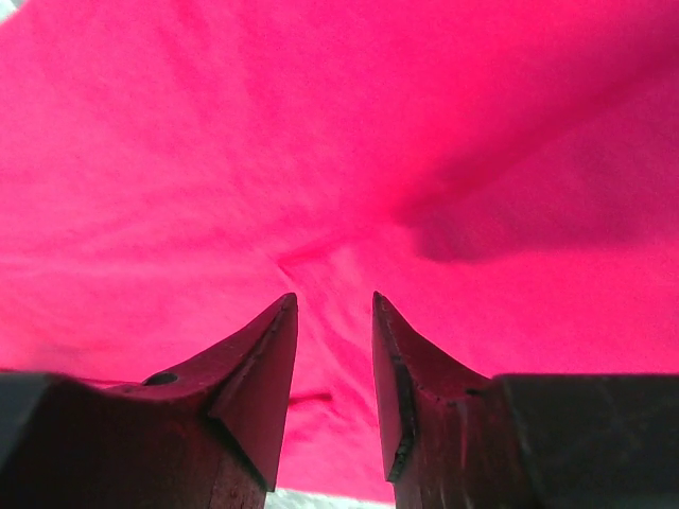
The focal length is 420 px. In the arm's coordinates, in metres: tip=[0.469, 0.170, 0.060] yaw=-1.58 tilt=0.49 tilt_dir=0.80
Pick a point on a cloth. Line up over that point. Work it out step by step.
Cloth: pixel (465, 159)
Going straight down, the gripper lands at: (369, 251)
Gap right in the image ≈ 0.035 m
Gap up in the image ≈ 0.044 m
Image right, in the arm's axes = (cos(yaw), sin(yaw)) = (cos(-1.58), sin(-1.58)) = (-0.009, -1.000)
Image up, in the arm's axes = (-sin(yaw), cos(yaw)) = (1.000, -0.009)
Move = gap right × image right + gap up × image up = 0.035 × (-0.009, -1.000) + 0.044 × (1.000, -0.009) = (0.044, -0.035) m
Goal = tip + move = (0.469, 0.170) + (0.044, -0.035) = (0.513, 0.135) m
Distance to move = √(0.044² + (-0.035)²) = 0.056 m
Lined up to begin with (within 0.02 m)? 0.056 ≥ 0.02, so no
